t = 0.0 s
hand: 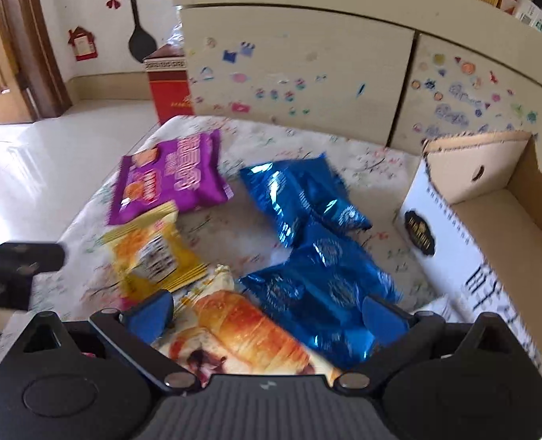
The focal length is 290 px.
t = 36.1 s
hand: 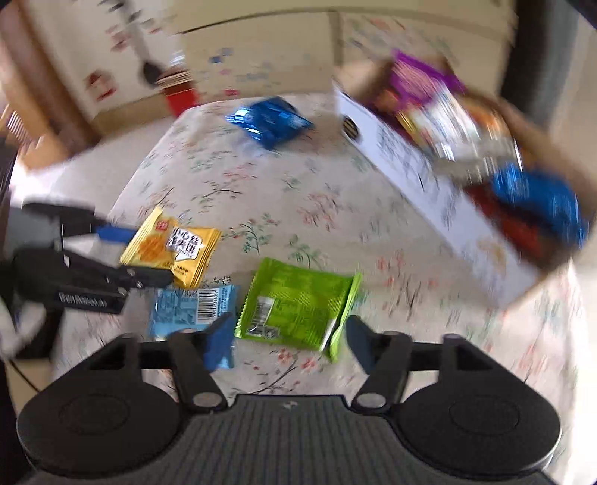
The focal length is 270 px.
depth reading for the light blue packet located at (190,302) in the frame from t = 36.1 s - 21.5 cm.
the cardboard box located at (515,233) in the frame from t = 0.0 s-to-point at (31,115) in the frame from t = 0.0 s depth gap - 75.6 cm.
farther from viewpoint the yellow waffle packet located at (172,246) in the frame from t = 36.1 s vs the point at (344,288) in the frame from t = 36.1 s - The yellow waffle packet located at (172,246) in the frame from t = 36.1 s.
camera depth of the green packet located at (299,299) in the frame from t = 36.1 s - 20.4 cm.
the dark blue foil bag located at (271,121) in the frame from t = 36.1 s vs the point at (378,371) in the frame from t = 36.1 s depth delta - 23.7 cm.
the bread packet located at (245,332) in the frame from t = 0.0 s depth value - 12.9 cm.
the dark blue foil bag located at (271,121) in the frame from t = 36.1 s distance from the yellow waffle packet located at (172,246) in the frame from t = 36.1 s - 18.6 cm.
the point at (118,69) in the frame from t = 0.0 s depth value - 92.4 cm.
